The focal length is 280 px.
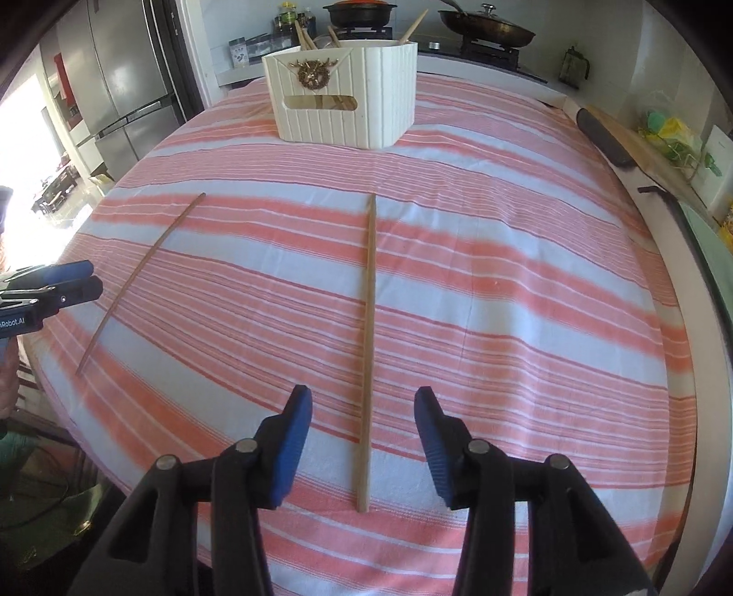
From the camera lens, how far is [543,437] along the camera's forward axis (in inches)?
5.07

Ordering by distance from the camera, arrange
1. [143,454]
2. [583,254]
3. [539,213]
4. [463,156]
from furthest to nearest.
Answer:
1. [463,156]
2. [539,213]
3. [583,254]
4. [143,454]

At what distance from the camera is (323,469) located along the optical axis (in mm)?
130

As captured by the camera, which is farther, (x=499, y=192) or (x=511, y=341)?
(x=499, y=192)

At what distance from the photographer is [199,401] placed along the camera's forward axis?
147 mm

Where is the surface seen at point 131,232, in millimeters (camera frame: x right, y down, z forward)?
(-276, -101, 242)

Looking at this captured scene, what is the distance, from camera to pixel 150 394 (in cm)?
14.9

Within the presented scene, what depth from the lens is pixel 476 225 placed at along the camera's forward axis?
0.690 feet

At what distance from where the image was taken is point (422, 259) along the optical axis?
195 millimetres

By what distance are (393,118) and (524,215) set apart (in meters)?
0.171

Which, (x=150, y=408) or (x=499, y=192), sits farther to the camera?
(x=499, y=192)

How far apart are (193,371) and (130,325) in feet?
0.299

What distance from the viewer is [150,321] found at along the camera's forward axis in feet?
0.586

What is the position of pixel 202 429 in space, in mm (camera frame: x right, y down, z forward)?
(-95, 67, 139)

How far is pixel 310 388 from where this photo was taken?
0.152 m

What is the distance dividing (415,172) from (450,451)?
0.256 meters

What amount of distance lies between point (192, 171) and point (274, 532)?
399 millimetres

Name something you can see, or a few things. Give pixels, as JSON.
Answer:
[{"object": "steel fridge", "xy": [119, 82]}]
